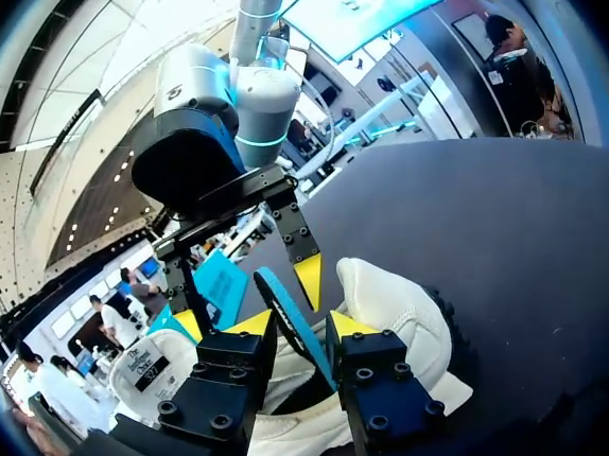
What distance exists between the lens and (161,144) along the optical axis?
0.105 m

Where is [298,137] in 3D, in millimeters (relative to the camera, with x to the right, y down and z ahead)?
(-136, -2157, 5037)

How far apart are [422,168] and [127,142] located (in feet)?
22.603

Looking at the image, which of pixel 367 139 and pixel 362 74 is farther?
pixel 367 139

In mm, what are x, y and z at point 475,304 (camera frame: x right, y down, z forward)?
(143, 65, 139)

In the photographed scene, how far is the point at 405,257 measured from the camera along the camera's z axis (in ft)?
0.846

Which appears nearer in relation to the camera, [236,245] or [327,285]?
[327,285]

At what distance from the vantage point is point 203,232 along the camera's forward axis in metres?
0.167

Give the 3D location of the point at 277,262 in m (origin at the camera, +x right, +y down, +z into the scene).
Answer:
(-0.075, 0.096, 0.618)

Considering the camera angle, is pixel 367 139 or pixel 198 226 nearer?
pixel 198 226

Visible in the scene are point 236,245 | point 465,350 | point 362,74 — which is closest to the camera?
point 465,350

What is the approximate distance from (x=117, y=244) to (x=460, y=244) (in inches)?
329.86

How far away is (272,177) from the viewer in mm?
161

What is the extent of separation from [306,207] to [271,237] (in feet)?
0.664

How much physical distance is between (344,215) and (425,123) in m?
1.148

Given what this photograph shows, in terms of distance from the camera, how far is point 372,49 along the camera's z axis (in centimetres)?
259.3

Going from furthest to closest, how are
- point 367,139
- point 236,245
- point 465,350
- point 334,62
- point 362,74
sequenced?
point 367,139 > point 362,74 > point 236,245 > point 334,62 > point 465,350

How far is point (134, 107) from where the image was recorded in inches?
152.71

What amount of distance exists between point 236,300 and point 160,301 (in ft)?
8.577

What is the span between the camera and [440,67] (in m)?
1.121

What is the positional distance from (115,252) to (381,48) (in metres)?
8.702

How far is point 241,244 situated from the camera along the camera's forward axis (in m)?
2.036

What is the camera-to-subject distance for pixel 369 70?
321.1 cm
